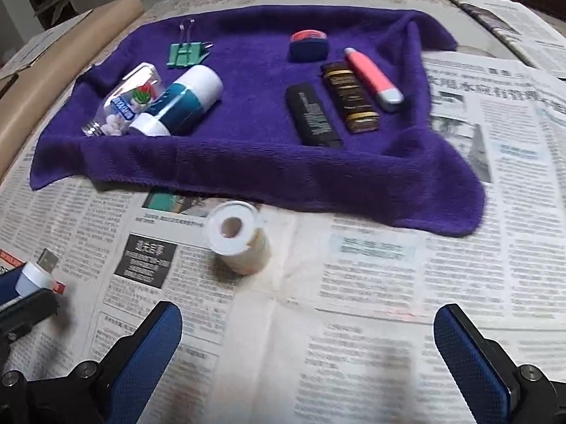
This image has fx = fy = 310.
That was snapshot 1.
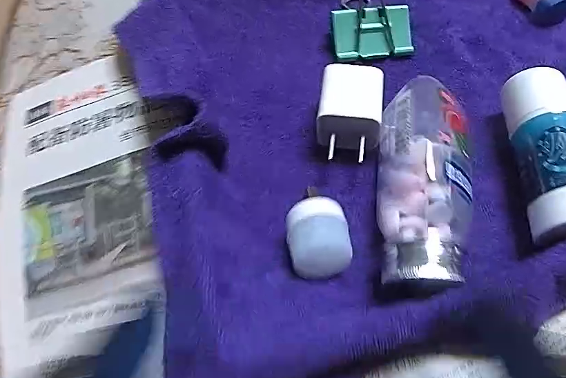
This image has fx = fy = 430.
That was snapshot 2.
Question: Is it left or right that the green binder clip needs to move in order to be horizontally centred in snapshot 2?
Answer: Left.

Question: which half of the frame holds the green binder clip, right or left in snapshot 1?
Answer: Left.

